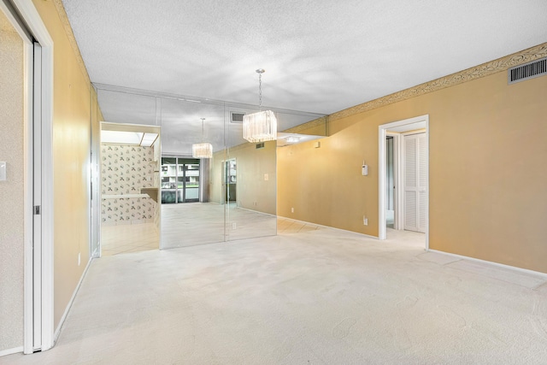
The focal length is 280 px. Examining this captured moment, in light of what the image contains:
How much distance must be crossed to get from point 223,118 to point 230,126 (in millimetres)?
185

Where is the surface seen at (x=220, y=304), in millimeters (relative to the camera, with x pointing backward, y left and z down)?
(-2557, 488, 1117)

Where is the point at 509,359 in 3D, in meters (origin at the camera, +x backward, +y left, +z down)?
(-1.77, -1.50, 1.12)

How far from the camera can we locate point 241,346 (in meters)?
1.92

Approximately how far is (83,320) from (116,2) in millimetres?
2665

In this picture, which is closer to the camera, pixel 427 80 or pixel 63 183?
pixel 63 183

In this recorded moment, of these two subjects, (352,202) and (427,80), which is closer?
(427,80)

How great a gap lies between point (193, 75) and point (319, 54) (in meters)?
1.77

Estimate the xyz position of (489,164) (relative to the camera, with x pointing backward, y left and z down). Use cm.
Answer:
(-367, -283, -24)

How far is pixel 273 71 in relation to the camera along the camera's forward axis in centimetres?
380

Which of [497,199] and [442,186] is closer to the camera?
[497,199]

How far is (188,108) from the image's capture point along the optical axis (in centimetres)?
491

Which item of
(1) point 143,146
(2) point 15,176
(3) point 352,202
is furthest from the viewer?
(1) point 143,146

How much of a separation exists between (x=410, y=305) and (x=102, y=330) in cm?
257

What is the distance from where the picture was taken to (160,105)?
4699 millimetres

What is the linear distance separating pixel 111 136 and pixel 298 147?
15.0ft

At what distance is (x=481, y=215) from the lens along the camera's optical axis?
148 inches

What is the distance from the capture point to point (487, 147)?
12.1 feet

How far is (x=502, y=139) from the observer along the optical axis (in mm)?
3543

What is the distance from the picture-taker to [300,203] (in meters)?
7.45

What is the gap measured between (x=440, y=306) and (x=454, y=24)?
2659 millimetres

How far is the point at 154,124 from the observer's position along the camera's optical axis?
15.6 ft

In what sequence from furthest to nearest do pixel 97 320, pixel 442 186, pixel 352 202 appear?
pixel 352 202, pixel 442 186, pixel 97 320
